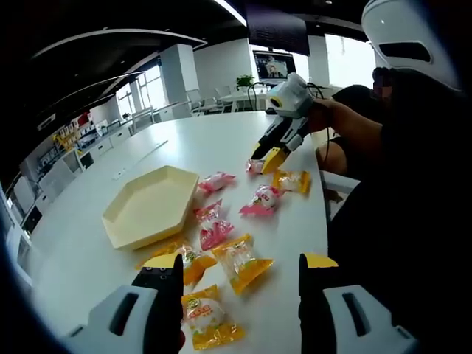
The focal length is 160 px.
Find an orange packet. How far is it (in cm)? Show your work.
Position in the image: (292, 181)
Endpoints: (273, 176), (309, 183)
Apparent span = √((309 − 273)² + (183 − 176)²) = 37 px
True span ≈ 6.3 cm
Distance from the camera = focal length × true span ÷ apparent span = 160 × 6.3 ÷ 37 = 27.2 cm
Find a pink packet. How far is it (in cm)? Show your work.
Position in the image: (264, 202)
Endpoints: (254, 196), (273, 211)
Apparent span = √((273 − 254)² + (211 − 196)²) = 24 px
True span ≈ 3.5 cm
Distance from the camera = focal length × true span ÷ apparent span = 160 × 3.5 ÷ 24 = 23.3 cm
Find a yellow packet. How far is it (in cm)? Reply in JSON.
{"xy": [241, 265], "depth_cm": 14.2}
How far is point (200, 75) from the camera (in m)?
3.81
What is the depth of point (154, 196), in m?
0.28
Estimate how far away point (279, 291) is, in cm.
12.9
